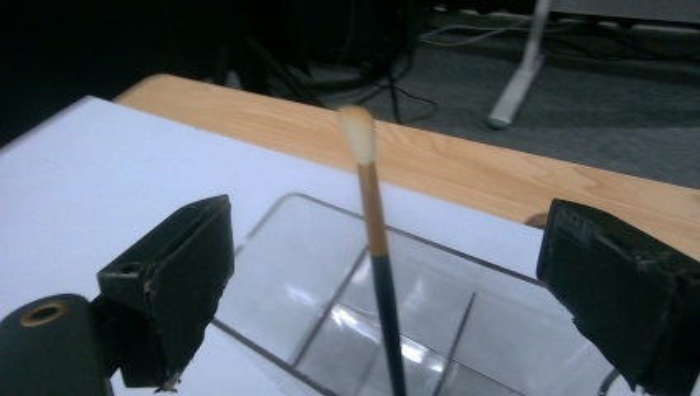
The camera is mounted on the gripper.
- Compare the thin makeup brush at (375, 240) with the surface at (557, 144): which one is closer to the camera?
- the thin makeup brush at (375, 240)
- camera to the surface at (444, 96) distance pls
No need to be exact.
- approx. 1.5 metres
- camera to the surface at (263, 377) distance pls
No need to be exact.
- approx. 0.2 metres
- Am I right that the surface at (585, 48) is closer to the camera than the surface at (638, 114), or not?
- no
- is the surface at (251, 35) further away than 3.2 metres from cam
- no
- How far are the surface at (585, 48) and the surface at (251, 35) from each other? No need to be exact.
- approx. 1.4 metres
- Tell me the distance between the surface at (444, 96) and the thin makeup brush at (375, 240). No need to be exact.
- approx. 1.4 metres
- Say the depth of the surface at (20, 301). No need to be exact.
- approx. 0.3 metres
